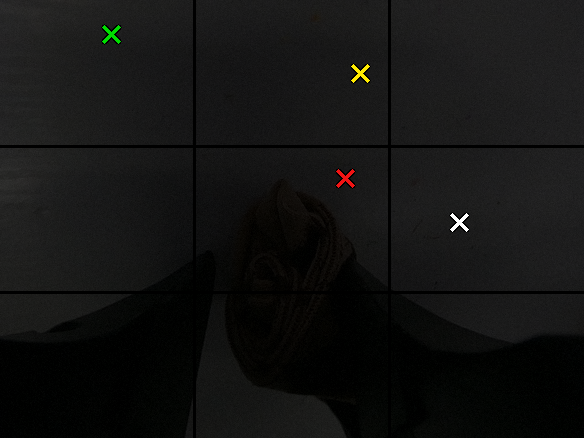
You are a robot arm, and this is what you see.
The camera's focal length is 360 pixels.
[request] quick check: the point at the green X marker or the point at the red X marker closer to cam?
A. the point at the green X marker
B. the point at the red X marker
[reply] A.
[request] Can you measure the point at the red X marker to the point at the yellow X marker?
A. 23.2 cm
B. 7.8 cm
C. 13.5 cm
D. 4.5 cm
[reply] D.
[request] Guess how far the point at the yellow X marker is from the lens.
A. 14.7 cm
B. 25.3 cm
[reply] A.
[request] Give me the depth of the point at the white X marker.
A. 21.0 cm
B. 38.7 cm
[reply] A.
